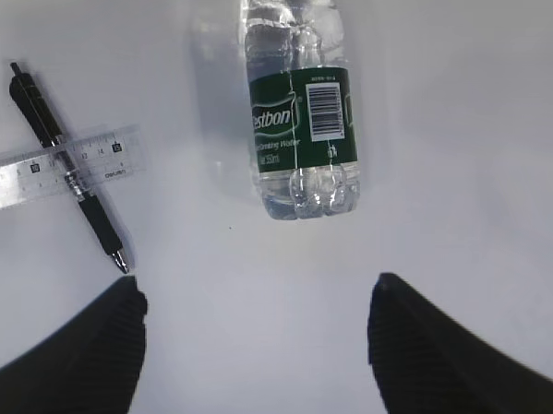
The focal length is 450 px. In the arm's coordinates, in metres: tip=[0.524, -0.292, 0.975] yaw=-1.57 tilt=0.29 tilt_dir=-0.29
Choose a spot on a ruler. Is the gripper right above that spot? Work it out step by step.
Ruler: pixel (6, 182)
Where the gripper would land: (226, 189)
Gap right in the picture ≈ -0.134 m
Gap up in the picture ≈ 0.007 m
Picture right, in the arm's axes = (cos(yaw), sin(yaw)) = (cos(-1.57), sin(-1.57)) = (0.001, -1.000)
Picture up, in the arm's axes = (-sin(yaw), cos(yaw)) = (1.000, 0.001)
Move = gap right × picture right + gap up × picture up = -0.134 × (0.001, -1.000) + 0.007 × (1.000, 0.001) = (0.007, 0.134) m
Target = tip + move = (0.524, -0.292) + (0.007, 0.134) = (0.531, -0.158) m
Distance to move = √(0.007² + 0.134²) = 0.134 m
Lined up (within 0.02 m)? 0.134 ≥ 0.02, so no
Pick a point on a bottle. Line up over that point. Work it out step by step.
Bottle: pixel (297, 74)
Where the gripper would land: (226, 189)
Gap right in the picture ≈ 0.037 m
Gap up in the picture ≈ 0.070 m
Picture right, in the arm's axes = (cos(yaw), sin(yaw)) = (cos(-1.57), sin(-1.57)) = (0.001, -1.000)
Picture up, in the arm's axes = (-sin(yaw), cos(yaw)) = (1.000, 0.001)
Move = gap right × picture right + gap up × picture up = 0.037 × (0.001, -1.000) + 0.070 × (1.000, 0.001) = (0.070, -0.037) m
Target = tip + move = (0.524, -0.292) + (0.070, -0.037) = (0.594, -0.329) m
Distance to move = √(0.070² + (-0.037)²) = 0.079 m
Lined up to begin with (within 0.02 m)? 0.079 ≥ 0.02, so no
